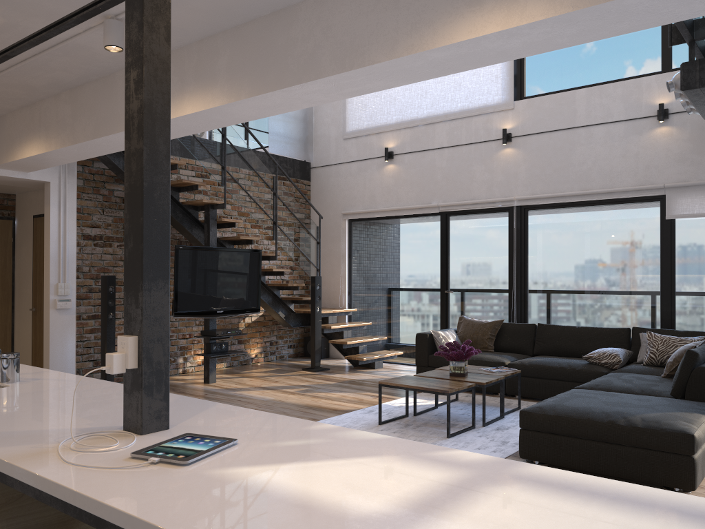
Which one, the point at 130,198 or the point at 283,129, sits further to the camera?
the point at 283,129

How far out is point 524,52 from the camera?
282cm

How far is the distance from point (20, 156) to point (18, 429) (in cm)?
422

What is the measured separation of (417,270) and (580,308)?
2.19 metres

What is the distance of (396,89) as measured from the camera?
329 inches

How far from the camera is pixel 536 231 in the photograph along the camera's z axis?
23.7ft

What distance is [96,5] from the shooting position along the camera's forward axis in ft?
6.93

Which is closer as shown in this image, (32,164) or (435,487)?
(435,487)

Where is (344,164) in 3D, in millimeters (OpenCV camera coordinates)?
(-116, -1591, 8920)

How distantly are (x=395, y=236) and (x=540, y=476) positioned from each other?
706cm

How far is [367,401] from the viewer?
5821 mm

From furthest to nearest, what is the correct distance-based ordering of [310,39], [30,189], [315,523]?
[30,189]
[310,39]
[315,523]

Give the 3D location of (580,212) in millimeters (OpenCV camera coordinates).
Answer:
(2579, -694, 6899)

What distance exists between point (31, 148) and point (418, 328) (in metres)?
5.03

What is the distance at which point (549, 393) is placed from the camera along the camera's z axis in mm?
5772

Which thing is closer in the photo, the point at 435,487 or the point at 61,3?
the point at 435,487

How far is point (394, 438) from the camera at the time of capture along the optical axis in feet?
5.88

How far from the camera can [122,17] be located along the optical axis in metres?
3.45

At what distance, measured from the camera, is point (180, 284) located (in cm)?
634

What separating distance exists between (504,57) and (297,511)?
238 cm

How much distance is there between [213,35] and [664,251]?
16.4 feet

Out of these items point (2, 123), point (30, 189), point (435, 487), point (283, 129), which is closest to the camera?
point (435, 487)

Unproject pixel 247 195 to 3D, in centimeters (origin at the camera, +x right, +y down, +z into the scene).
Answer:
(-121, -91, 705)
